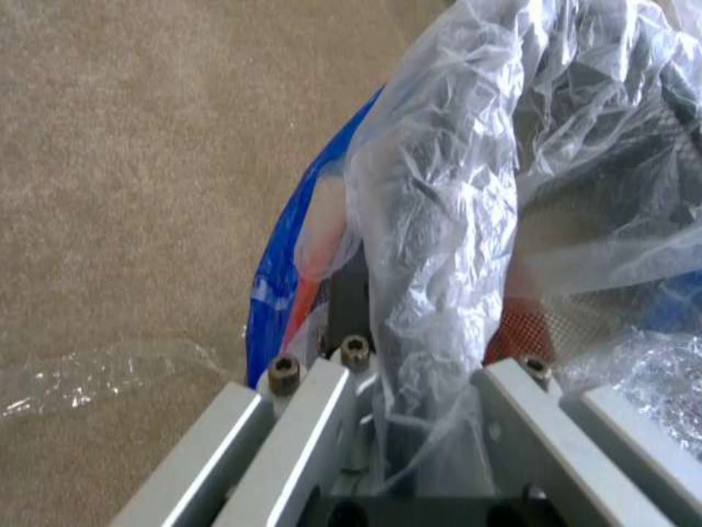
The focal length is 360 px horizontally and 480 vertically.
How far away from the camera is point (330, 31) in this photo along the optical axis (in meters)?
0.789

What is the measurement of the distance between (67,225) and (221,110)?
0.825ft

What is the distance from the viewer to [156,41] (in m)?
0.554

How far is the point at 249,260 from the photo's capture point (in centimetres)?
52.3

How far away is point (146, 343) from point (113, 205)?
0.466 ft

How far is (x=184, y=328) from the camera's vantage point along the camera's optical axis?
17.74 inches

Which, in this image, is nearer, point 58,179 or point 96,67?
point 58,179

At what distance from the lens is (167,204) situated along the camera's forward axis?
1.598ft

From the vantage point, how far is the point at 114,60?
51.0cm

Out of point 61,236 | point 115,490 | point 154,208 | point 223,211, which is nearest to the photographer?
point 115,490

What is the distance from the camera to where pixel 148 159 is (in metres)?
0.491

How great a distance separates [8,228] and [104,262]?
9.2 cm

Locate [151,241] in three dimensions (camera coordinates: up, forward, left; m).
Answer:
(0.020, 0.461, 0.260)

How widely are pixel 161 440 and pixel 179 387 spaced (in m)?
0.047

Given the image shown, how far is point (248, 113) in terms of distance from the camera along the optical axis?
605mm

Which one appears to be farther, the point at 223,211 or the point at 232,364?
the point at 223,211

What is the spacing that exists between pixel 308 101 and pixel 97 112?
0.340 metres

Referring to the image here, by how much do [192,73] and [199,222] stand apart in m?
0.202

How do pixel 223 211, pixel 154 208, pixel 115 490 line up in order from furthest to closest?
1. pixel 223 211
2. pixel 154 208
3. pixel 115 490

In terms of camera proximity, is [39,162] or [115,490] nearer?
[115,490]

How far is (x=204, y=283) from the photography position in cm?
48.0

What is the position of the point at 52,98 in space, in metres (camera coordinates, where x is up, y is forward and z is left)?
(0.156, 0.453, 0.383)

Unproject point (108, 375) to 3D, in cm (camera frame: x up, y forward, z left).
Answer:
(-9.4, 39.4, 27.1)
